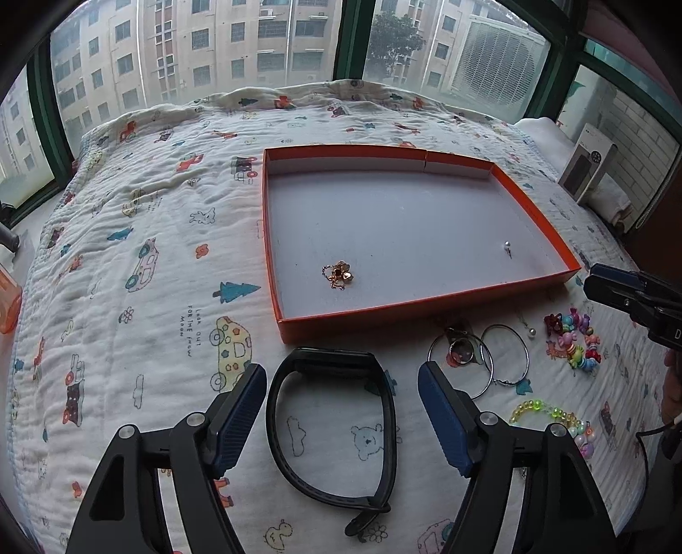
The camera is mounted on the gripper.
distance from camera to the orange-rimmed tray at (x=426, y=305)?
149 mm
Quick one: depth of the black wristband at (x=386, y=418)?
128 mm
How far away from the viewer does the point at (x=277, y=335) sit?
154 mm
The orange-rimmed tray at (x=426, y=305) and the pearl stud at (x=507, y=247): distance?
154 mm
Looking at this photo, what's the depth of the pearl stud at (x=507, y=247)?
227 mm
